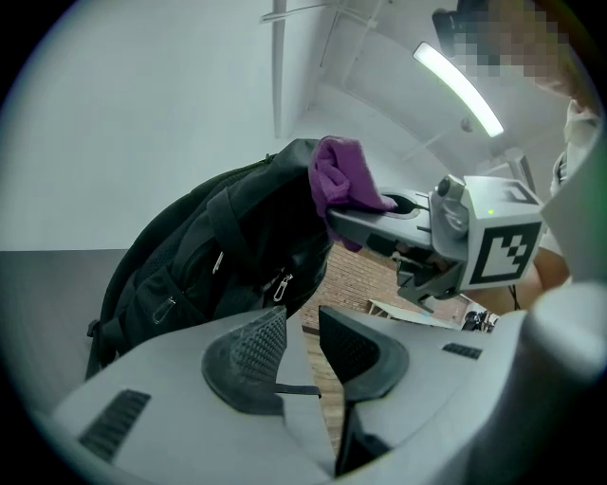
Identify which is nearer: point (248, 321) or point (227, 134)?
point (248, 321)

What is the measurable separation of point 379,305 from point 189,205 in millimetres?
2269

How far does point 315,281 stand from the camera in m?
0.236

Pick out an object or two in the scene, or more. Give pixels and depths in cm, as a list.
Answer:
- cloth (337,180): 12.2 cm
- backpack (219,255): 12.8 cm

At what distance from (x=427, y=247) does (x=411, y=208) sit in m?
0.059

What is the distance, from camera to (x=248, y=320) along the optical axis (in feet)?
0.251

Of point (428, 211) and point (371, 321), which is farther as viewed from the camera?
point (428, 211)

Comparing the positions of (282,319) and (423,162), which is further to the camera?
(423,162)

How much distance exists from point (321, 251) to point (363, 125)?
8.181 ft

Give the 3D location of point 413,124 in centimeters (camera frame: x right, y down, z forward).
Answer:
(149.1, -155.8, 134.7)

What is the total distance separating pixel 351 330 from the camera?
0.234 ft

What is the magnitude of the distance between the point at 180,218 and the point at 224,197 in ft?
0.283

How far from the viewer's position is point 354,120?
1753 mm

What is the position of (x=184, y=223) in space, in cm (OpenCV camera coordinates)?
(-14.3, -1.9, 14.3)

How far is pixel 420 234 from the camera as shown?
3.77 inches

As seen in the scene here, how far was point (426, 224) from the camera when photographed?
0.100 m

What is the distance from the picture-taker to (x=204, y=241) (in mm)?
119

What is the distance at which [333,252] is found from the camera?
1.852 m
